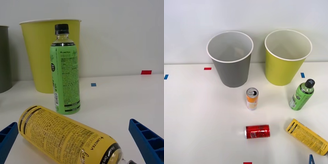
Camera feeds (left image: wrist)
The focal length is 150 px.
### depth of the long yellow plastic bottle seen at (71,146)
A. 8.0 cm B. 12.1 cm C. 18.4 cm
C

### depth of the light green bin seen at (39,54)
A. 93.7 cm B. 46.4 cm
B

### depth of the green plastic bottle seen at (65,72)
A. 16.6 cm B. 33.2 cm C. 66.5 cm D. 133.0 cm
B

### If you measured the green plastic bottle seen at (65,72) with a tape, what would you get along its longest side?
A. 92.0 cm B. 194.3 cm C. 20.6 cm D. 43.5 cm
C

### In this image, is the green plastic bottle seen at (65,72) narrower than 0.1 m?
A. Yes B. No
A

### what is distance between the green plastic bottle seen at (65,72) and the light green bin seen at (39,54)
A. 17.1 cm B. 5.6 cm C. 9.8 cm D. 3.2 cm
A

